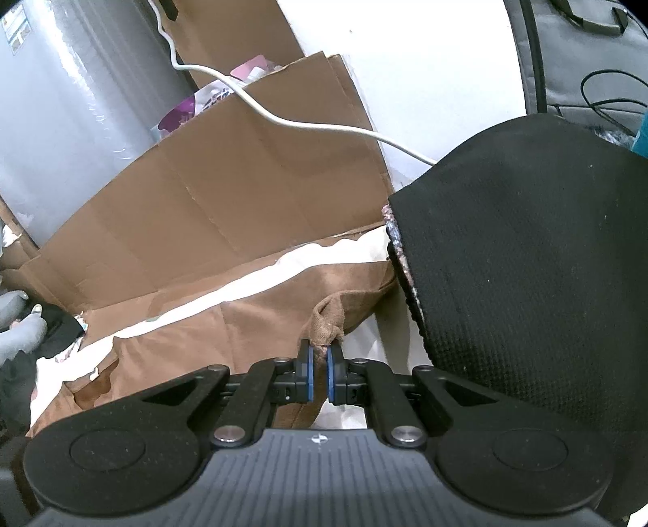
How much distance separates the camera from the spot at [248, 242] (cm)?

41.4 cm

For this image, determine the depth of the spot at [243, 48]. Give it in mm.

474 mm

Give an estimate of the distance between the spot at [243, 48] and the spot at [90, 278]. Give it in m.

0.585 m

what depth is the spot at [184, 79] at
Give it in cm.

55.2 cm

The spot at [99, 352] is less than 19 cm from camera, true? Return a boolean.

False

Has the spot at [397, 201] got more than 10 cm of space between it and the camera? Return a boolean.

True

